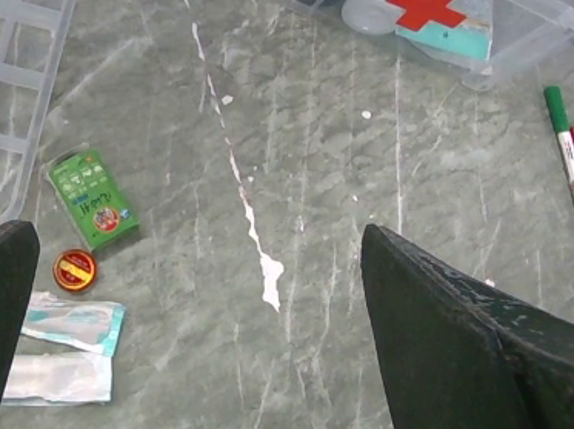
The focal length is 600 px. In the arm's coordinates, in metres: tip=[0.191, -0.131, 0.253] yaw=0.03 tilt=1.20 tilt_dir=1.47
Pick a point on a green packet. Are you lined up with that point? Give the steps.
Green packet: at (97, 206)
Spot straight below the gripper: (109, 307)
Offset right in the image ≈ -0.011 m
Offset up in the image ≈ 0.058 m
Image right, in the arm's axes = (cos(yaw), sin(yaw)) = (cos(0.03), sin(0.03)) = (1.000, 0.030)
Image up, in the arm's axes = (-sin(yaw), cos(yaw)) = (-0.030, 1.000)
Move = offset right × image right + offset up × image up = -0.011 × (1.000, 0.030) + 0.058 × (-0.030, 1.000) = (-0.013, 0.058) m
New position = tip + move = (0.191, -0.131) + (-0.013, 0.058) = (0.178, -0.073) m
Length of the move = √((-0.013)² + 0.058²) = 0.059 m
Lined up (within 0.02 m)? 0.059 ≥ 0.02, so no
